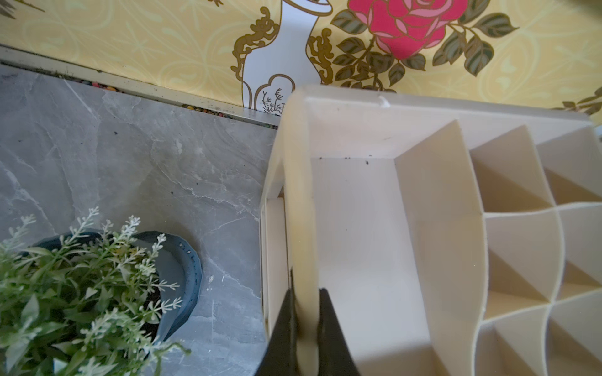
For the fingers to point straight at the potted plant at x=86, y=310, how much horizontal and vertical travel is needed?
[A] right by 6 inches / down by 2 inches [B] left by 6 inches / up by 2 inches [C] right by 6 inches / up by 2 inches [D] left by 6 inches / down by 2 inches
Answer: D
